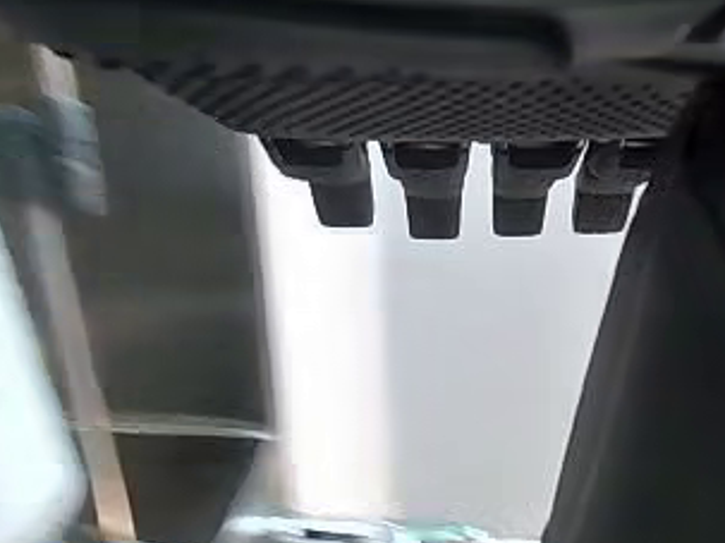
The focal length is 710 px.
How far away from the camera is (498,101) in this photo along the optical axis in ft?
0.232

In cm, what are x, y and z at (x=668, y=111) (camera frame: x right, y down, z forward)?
(3.1, -1.7, 7.0)

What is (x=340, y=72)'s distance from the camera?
0.066 metres

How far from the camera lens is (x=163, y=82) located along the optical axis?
0.233ft

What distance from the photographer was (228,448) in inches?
17.96

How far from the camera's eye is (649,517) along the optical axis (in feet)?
0.181

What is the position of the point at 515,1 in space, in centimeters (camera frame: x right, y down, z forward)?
(1.0, -1.8, 4.7)

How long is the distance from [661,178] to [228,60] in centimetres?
3.6

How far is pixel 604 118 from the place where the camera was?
0.242ft

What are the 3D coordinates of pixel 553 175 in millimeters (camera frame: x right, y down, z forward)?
(30, -15, 109)

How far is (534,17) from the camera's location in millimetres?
48

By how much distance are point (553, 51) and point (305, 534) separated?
1.507ft

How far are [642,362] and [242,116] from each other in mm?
56

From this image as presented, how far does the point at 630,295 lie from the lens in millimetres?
58

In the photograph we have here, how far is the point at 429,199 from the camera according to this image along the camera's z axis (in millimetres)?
139
